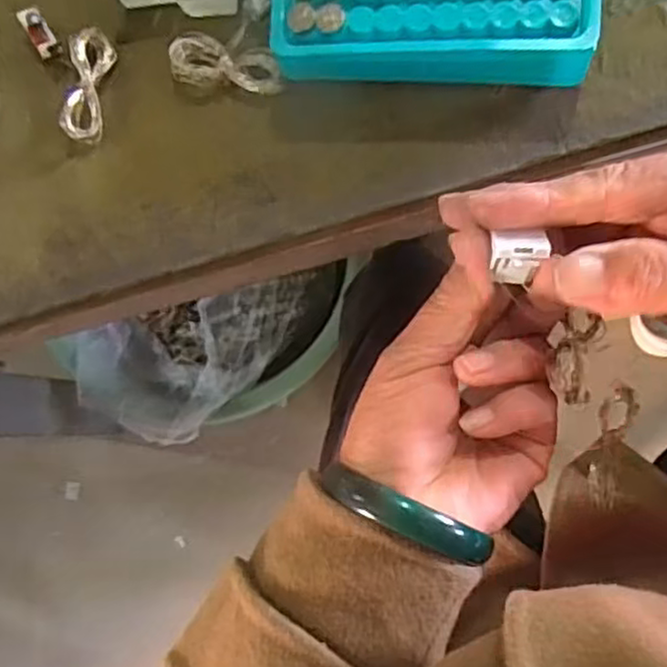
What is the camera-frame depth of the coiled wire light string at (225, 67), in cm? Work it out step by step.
Edge pixels: (169, 61), (276, 63)
Physical span across the line of sight ≈ 4.8 cm
Span in the image = √((276 − 169)² + (63 − 61)²) = 107 px
Focal length ≈ 710 px
Distance = focal length × physical span / span in the image = 710 × 4.8 / 107 = 31.9 cm
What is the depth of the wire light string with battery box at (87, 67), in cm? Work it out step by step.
Edge pixels: (36, 8), (90, 143)
Physical span across the line of sight ≈ 6.6 cm
Span in the image = √((90 − 36)² + (143 − 8)²) = 145 px
Distance = focal length × physical span / span in the image = 710 × 6.6 / 145 = 32.3 cm
